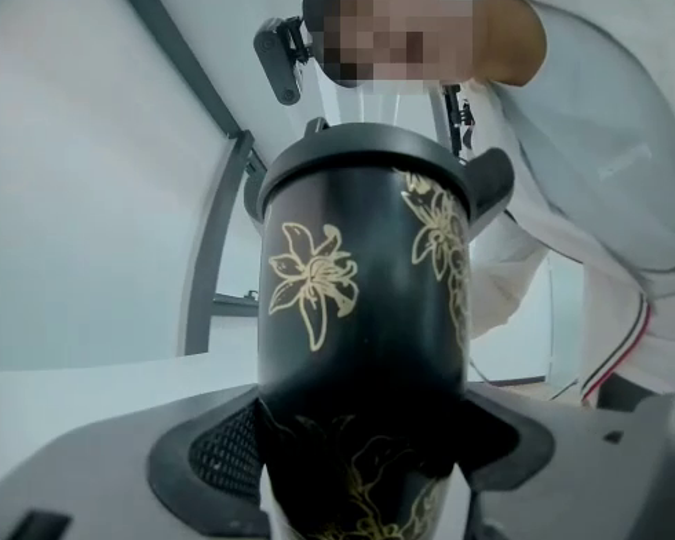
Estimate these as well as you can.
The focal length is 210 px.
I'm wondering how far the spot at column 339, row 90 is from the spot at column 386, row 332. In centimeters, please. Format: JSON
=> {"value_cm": 128.6}
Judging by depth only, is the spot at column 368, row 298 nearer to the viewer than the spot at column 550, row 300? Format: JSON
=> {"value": true}
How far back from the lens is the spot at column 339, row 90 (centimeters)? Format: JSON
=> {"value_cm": 91.5}
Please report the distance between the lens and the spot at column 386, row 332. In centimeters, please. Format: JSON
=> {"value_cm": 7.5}
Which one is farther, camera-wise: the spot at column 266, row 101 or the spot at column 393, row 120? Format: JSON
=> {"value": "spot at column 393, row 120"}
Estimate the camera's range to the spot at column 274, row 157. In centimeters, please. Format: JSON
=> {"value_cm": 125.1}
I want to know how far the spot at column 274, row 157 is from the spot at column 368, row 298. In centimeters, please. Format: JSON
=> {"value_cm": 144.9}
